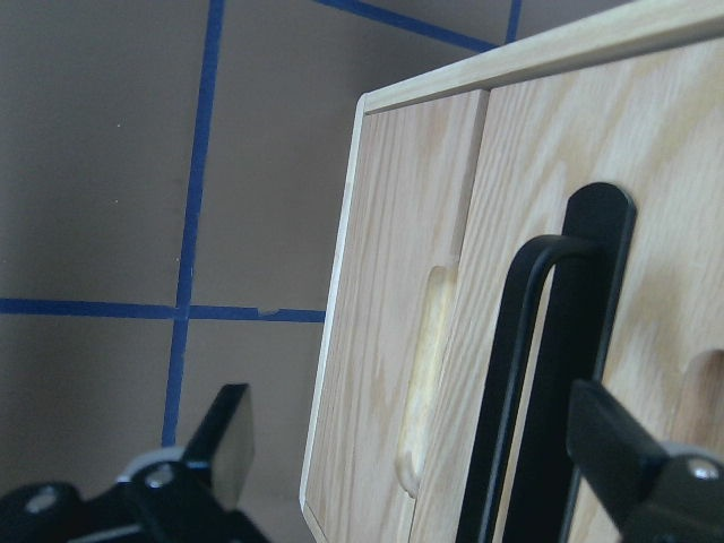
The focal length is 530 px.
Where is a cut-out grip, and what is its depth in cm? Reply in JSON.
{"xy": [421, 375], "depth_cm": 28.8}
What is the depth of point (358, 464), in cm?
34.7
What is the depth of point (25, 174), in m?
0.326
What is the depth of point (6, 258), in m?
0.330
